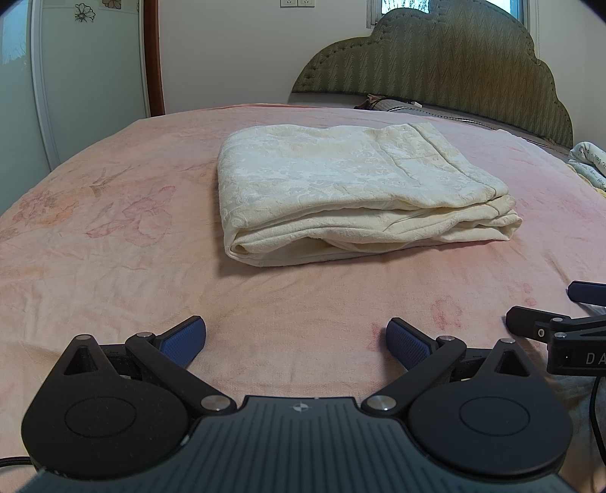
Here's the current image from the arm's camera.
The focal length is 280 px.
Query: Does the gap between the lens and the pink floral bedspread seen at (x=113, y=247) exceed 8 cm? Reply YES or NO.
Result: YES
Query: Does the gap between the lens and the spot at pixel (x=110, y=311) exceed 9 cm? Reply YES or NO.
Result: YES
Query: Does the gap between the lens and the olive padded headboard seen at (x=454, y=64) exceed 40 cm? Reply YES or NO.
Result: YES
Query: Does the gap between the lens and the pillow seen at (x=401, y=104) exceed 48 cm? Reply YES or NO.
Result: YES
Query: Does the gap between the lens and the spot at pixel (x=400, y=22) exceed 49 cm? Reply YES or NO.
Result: YES
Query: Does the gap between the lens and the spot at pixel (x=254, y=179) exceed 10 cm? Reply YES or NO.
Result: YES
